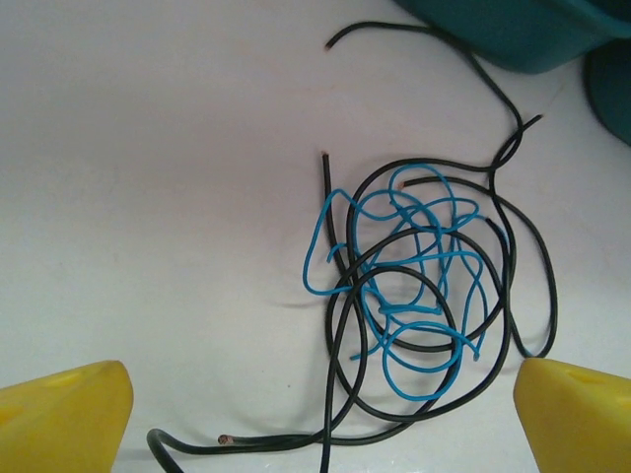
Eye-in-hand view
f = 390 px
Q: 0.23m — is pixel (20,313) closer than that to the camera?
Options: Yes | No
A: Yes
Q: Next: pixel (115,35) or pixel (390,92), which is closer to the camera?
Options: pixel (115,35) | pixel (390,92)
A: pixel (115,35)
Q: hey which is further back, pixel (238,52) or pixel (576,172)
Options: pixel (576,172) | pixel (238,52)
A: pixel (576,172)
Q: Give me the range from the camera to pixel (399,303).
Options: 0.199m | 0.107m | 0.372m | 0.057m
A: 0.199m
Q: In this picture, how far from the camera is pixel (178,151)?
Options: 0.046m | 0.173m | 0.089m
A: 0.173m
